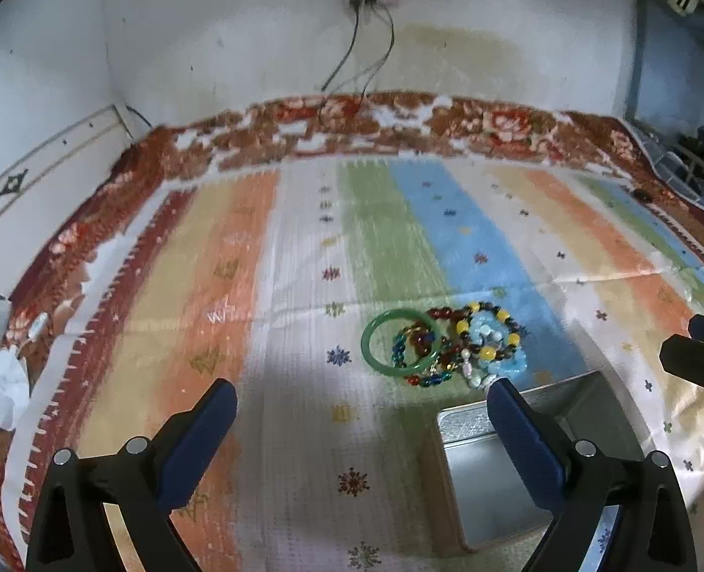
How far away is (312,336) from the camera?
0.30m

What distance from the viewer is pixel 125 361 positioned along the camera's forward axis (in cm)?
27.4

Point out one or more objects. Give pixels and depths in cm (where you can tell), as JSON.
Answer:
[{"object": "dark beaded bracelet", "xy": [419, 340]}, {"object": "striped cloth", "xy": [235, 276], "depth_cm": 36.9}, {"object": "metal tin", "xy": [548, 403], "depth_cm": 19.1}]

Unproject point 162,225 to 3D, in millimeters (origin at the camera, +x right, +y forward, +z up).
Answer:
(-351, 494, 115)

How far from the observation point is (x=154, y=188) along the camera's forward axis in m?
0.62

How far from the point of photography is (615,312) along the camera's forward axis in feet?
0.98

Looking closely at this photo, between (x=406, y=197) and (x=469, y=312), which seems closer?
(x=469, y=312)

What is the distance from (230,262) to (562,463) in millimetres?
404

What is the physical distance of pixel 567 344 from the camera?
273mm

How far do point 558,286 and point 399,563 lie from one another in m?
0.36

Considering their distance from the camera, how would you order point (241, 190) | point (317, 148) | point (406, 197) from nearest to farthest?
point (406, 197), point (241, 190), point (317, 148)

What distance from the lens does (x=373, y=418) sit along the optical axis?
236 mm

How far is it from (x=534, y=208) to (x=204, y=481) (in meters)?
0.62

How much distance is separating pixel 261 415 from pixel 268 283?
167 millimetres

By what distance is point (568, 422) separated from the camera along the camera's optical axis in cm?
20.3

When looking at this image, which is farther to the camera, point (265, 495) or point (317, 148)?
point (317, 148)

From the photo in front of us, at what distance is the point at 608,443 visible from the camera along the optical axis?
148 millimetres

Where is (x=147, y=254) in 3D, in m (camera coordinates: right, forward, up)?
(-0.335, 0.428, 0.054)
